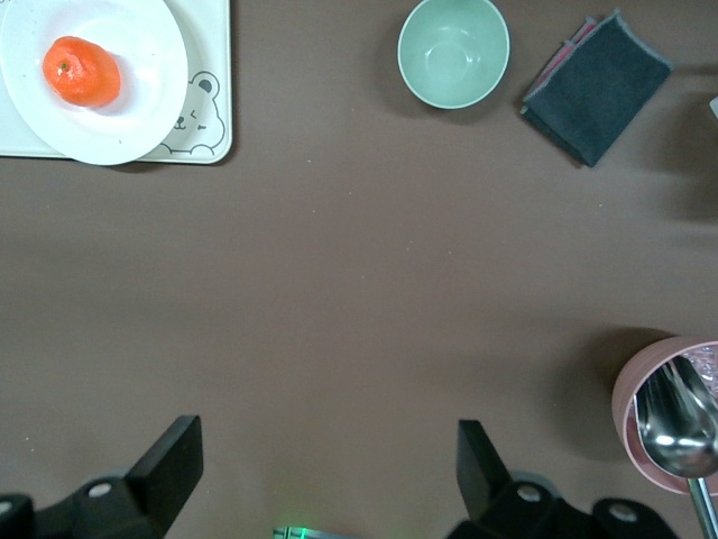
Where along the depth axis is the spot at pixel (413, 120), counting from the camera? Maybe 53.6 cm.
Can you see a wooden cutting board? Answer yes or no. No
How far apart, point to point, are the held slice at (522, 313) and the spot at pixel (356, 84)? The camera can't see the held slice from here.
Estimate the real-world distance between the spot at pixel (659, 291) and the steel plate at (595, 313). There isn't a steel plate in this view.
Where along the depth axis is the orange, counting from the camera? 48.6 cm from the camera.
